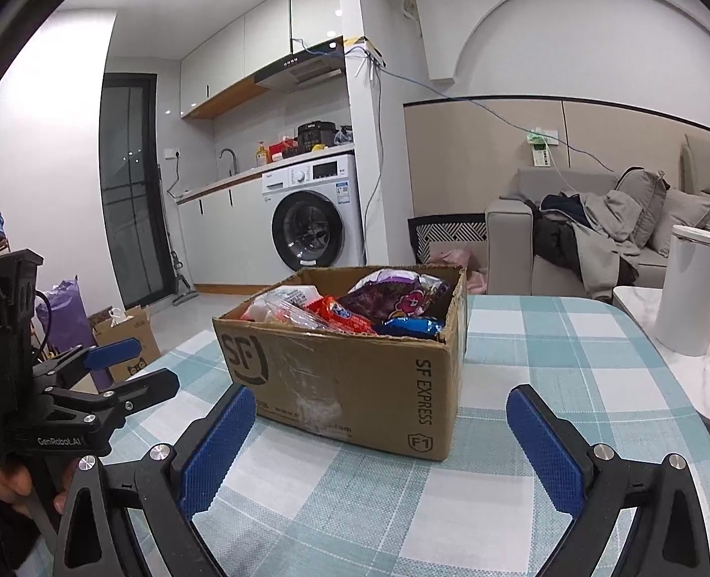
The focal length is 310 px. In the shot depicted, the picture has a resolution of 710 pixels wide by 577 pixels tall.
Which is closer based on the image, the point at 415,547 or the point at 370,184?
the point at 415,547

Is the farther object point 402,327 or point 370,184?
point 370,184

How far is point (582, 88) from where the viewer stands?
5.213 ft

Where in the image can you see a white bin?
[690, 287]

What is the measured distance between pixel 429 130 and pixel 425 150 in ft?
0.64

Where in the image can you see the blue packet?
[409, 327]

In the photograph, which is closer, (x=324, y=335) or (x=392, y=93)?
(x=324, y=335)

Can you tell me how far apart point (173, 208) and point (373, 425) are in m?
3.40

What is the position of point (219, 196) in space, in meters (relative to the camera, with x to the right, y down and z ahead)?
(-1.220, -0.825, 2.456)

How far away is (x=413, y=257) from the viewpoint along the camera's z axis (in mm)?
2578

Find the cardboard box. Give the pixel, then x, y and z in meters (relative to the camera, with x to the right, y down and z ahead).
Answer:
(346, 382), at (-0.007, 0.068, 0.214)

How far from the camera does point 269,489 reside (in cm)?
20.2

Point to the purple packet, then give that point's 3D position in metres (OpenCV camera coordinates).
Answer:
(397, 294), at (0.043, 0.007, 0.307)

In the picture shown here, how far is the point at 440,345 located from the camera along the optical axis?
17.4 cm

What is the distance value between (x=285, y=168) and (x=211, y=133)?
2062 millimetres

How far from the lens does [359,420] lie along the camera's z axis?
8.83 inches

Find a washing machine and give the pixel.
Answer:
(311, 222)

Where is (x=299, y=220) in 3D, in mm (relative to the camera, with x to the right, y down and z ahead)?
(-396, -478, 2104)

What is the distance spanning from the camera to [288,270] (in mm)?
2313

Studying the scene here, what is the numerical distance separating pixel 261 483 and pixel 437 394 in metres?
0.16

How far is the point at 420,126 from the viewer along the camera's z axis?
7.788 feet

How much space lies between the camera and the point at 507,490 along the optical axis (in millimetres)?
166

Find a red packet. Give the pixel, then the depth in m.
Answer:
[339, 314], 0.282 m
